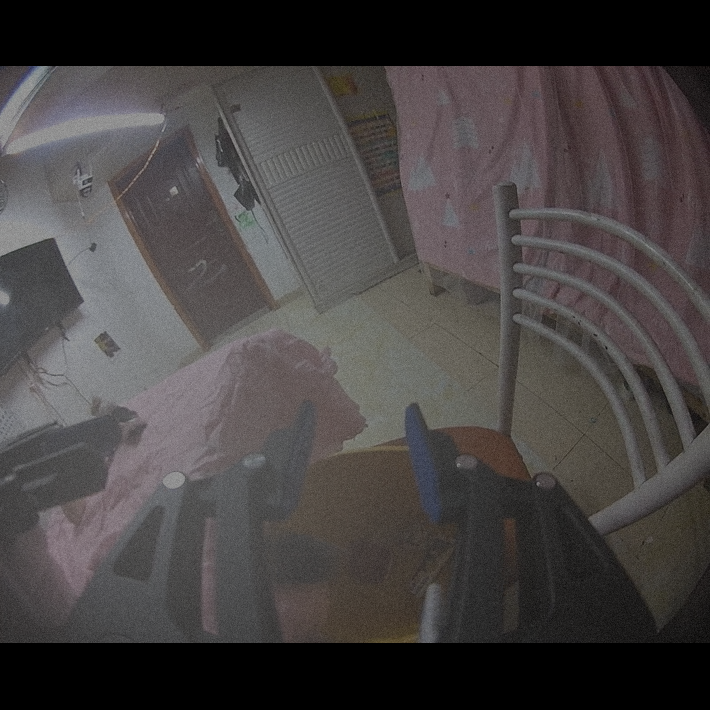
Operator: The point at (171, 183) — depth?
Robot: The depth is 1.68 m.
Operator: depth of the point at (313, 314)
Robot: It's 2.16 m away.
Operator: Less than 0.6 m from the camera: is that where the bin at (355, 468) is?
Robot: Yes.
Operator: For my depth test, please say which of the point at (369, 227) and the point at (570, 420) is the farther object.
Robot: The point at (369, 227) sits farther back.
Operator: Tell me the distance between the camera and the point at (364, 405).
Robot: Depth: 1.23 m.
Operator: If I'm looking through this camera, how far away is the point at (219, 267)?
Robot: Estimated at 2.23 m.
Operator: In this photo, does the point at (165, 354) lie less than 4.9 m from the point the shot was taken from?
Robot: Yes.
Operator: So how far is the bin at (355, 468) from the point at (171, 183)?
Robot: It comes to 2.70 m.
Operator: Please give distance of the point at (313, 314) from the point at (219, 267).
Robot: About 1.05 m apart.
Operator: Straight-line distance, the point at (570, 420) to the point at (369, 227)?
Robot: 1.81 m or so.
